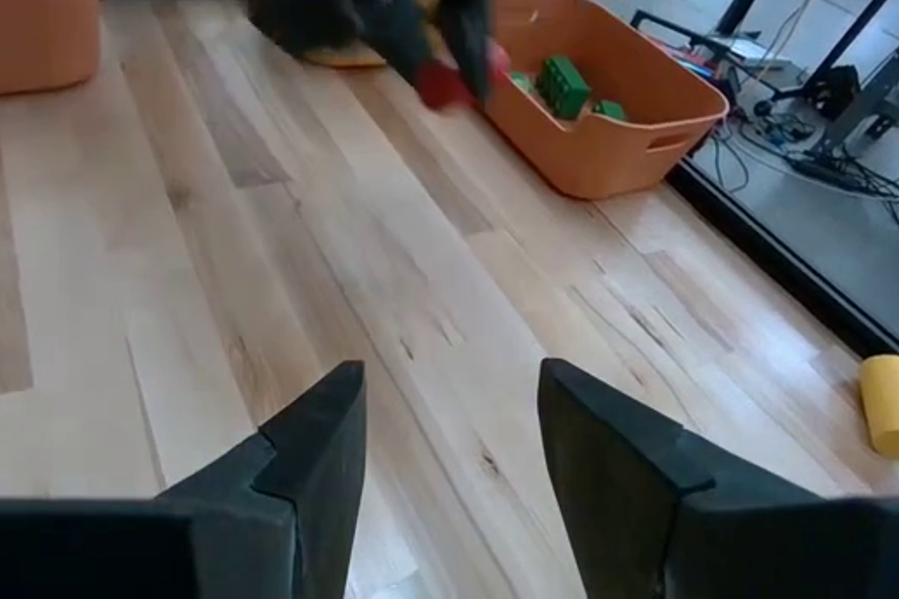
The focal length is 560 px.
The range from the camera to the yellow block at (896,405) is 13.1 in.
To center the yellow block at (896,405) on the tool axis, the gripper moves 11.4 in right and 5.0 in down.
